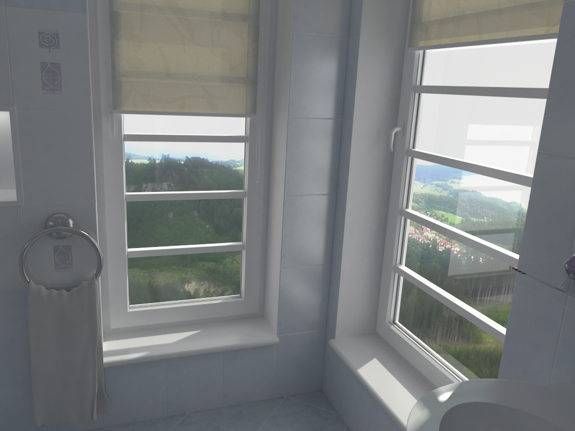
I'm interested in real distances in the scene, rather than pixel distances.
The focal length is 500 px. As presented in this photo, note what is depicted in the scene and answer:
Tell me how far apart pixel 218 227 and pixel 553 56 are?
1.49m

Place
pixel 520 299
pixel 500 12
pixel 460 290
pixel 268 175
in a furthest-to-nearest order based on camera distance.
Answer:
1. pixel 268 175
2. pixel 460 290
3. pixel 500 12
4. pixel 520 299

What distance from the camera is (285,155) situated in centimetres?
211

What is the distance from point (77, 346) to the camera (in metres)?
1.93

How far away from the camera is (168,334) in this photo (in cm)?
227

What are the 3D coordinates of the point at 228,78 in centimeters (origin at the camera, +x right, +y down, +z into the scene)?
(-25, -58, 212)

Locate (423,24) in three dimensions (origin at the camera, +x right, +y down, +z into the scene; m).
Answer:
(0.51, -0.72, 1.88)

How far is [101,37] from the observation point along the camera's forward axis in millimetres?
1929

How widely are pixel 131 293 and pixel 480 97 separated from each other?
1.65 metres

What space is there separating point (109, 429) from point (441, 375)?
1.40 metres

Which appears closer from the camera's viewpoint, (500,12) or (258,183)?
(500,12)

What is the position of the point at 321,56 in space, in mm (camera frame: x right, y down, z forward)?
(140, -656, 2053)

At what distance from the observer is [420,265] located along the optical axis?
6.61 feet

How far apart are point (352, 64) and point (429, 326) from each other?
110 centimetres

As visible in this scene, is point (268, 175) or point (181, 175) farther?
point (268, 175)

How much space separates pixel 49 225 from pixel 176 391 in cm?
92

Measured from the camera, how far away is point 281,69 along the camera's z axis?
6.95 ft

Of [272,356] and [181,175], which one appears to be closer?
[181,175]

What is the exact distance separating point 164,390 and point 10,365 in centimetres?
62

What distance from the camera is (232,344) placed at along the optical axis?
7.28 feet

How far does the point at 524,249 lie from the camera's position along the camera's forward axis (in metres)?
1.24

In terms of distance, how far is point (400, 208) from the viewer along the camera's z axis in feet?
6.96

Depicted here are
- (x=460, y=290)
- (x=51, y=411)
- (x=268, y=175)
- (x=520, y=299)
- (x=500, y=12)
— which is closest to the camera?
(x=520, y=299)
